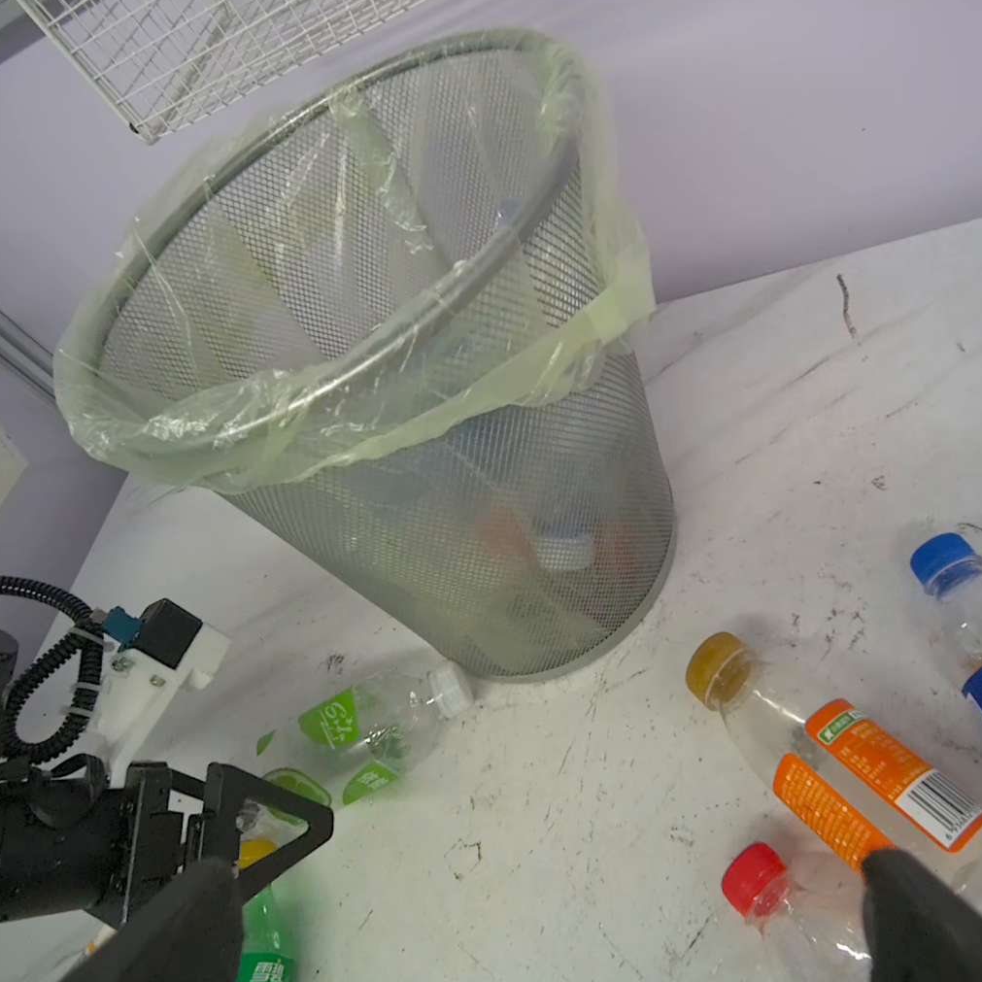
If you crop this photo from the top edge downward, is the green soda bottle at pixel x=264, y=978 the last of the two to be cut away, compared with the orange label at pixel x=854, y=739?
yes
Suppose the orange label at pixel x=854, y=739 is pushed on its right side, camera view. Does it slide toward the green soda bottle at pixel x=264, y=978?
yes
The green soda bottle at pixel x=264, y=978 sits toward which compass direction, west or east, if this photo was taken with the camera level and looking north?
west
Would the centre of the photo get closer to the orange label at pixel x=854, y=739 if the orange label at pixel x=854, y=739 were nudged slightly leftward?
yes
